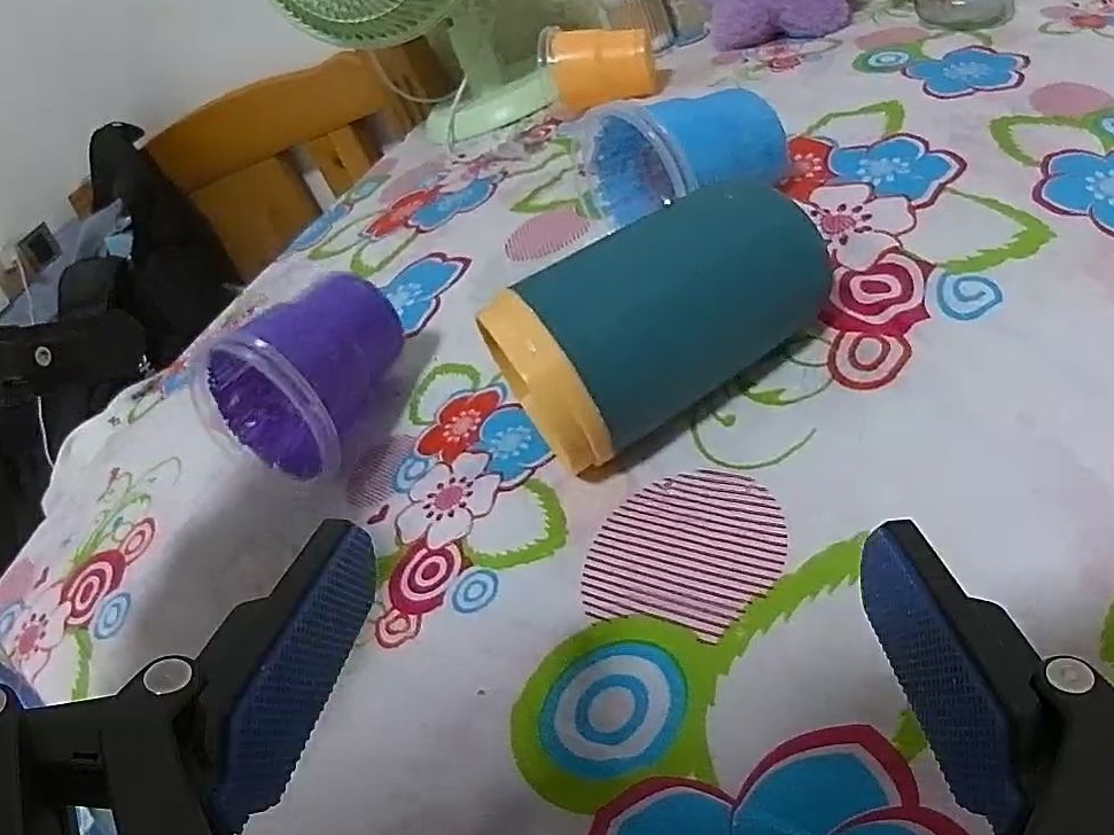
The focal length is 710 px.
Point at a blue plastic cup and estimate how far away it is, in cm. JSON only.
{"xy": [726, 122], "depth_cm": 29.6}
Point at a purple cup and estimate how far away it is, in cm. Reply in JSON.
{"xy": [293, 375], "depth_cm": 23.4}
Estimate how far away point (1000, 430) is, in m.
0.18
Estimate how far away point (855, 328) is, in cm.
23.5
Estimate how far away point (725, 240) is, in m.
0.21
